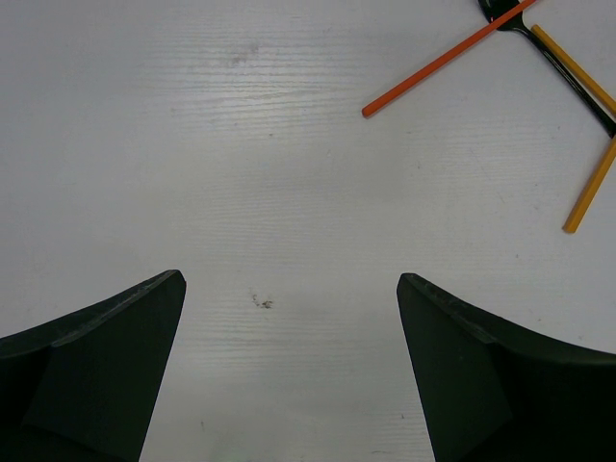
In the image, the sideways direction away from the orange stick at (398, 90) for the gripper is left.
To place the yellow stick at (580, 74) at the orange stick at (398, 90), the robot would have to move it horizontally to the left in the image.
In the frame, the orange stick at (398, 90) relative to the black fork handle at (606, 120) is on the left.
